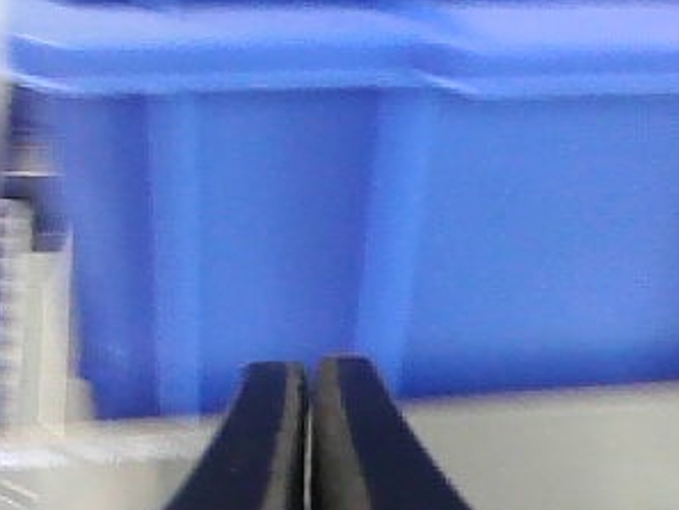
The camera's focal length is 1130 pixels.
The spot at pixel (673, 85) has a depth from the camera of 34cm.
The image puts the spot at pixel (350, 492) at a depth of 9cm.
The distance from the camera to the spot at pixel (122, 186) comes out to 34cm.
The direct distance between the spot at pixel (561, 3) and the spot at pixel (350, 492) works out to 27cm.
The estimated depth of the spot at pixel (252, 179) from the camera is 34cm.
